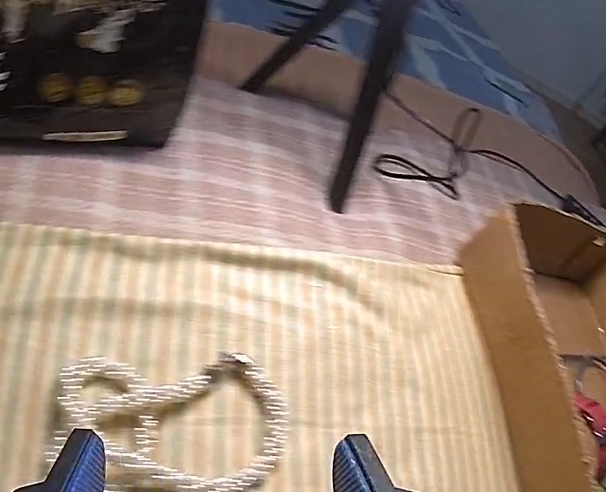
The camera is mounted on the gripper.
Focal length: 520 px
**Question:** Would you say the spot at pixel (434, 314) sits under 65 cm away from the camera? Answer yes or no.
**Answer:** Yes

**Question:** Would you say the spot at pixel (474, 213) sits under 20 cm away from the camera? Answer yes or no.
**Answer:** No

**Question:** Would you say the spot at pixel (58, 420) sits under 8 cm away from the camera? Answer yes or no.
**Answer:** No

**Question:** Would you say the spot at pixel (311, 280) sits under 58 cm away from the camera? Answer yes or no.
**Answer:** Yes

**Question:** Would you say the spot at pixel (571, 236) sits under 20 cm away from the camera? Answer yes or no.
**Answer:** No

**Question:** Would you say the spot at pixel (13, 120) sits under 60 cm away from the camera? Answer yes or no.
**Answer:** Yes

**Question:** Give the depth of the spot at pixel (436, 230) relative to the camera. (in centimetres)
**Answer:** 38.9 cm

